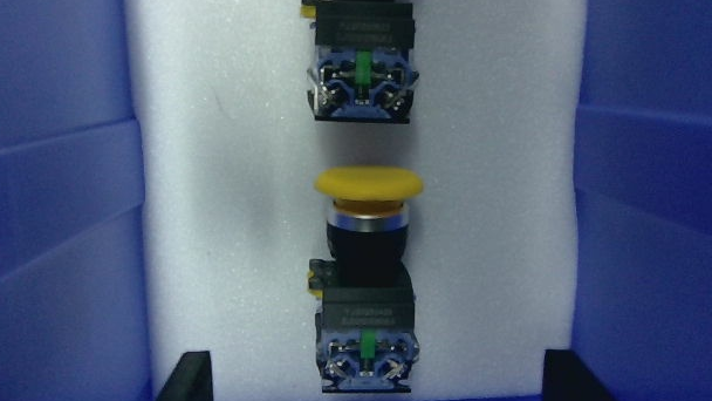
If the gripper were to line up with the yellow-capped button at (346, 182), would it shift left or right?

left

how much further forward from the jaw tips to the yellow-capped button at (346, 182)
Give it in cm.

3.6

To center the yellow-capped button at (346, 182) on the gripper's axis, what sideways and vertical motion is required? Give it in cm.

1.1 left, 4.8 up

